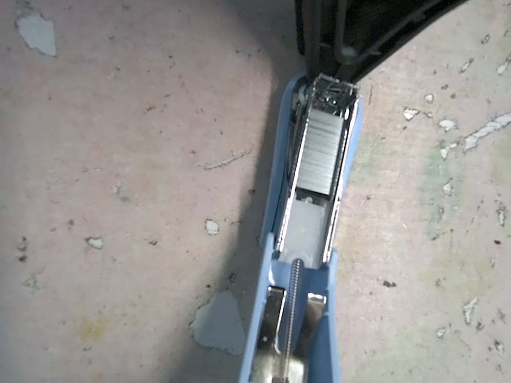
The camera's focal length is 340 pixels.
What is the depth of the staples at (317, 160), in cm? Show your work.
True size ≈ 2.4 cm
Endpoints: (312, 191), (326, 113)
Apparent size = √((326 − 312)² + (191 − 113)²) = 79 px
Distance = focal length × true size ÷ apparent size = 340 × 2.4 ÷ 79 = 10.3 cm
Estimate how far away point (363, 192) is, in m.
0.127
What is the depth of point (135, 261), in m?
0.111
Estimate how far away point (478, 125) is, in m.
0.135
